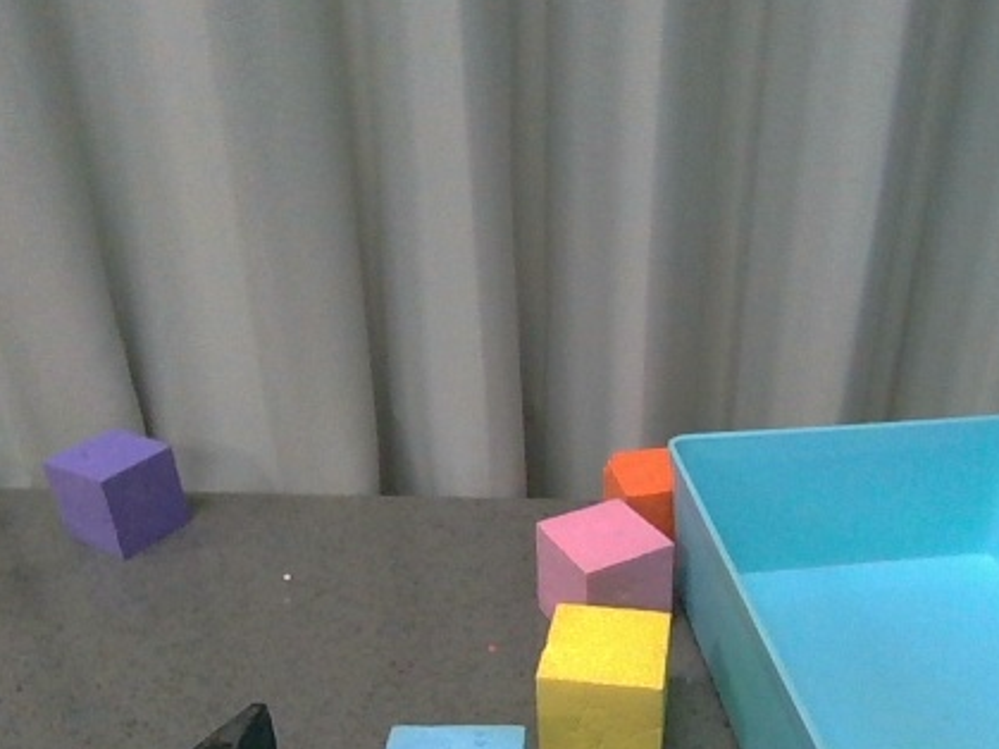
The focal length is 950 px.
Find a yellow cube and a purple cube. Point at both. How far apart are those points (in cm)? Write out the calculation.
Yellow cube: at (602, 678), depth ≈ 43.6 cm
Purple cube: at (115, 483), depth ≈ 62.4 cm
Gap across the image ≈ 32.9 cm
Depth gap = 62.4 − 43.6 = 18.8 cm
Distance = √(gap across the image² + depth gap²) = √(32.9² + 18.8²) = 37.9 cm
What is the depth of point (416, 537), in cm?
66.8
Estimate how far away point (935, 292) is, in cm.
69.3
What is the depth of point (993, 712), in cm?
50.5
